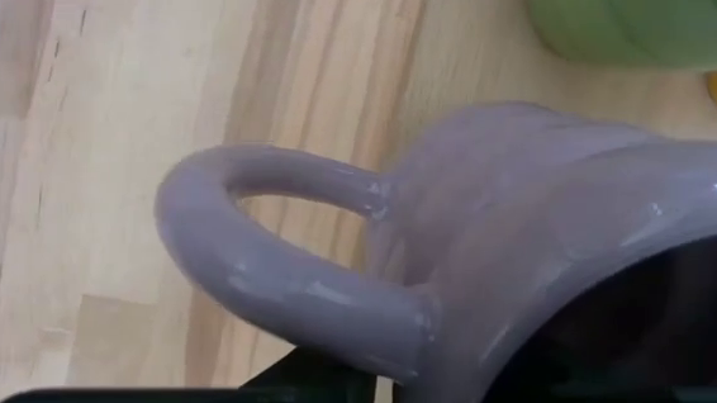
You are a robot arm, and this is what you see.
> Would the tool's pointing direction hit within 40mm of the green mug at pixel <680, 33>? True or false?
False.
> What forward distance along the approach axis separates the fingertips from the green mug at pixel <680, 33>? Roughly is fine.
Approximately 0.02m.
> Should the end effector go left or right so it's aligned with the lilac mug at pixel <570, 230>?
Going by the photo, right.
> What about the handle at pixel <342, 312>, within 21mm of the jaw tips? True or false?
False.
